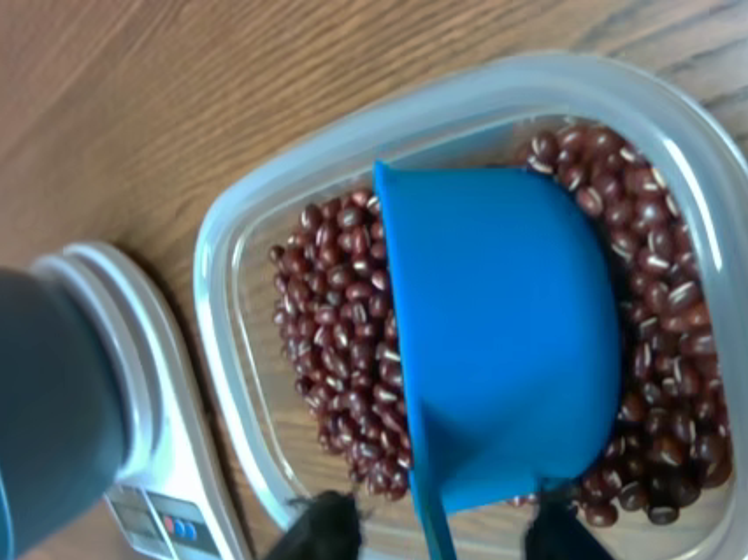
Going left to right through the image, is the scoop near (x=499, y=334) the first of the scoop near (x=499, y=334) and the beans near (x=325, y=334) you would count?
No.

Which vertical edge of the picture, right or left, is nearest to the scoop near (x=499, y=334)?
Right.

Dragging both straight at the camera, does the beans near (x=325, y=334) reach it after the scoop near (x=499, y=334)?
Yes.

